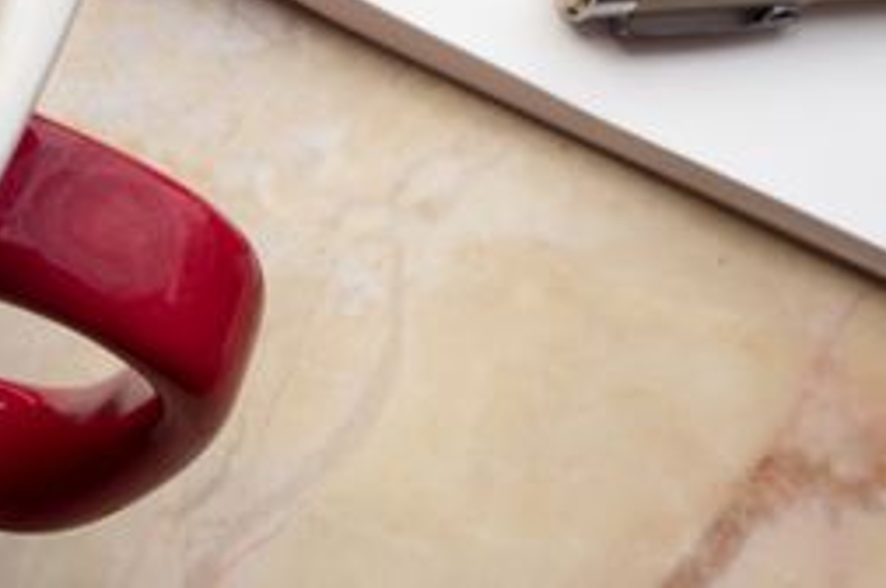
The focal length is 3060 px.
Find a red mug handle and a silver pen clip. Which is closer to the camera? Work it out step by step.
Red mug handle: at (92, 288), depth: about 34.9 cm
Silver pen clip: at (702, 22), depth: about 50.5 cm
Comparison: 34.9 < 50.5
Closer to the camera: red mug handle
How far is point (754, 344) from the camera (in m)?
0.49
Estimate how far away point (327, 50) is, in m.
0.50
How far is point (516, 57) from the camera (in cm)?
49.4
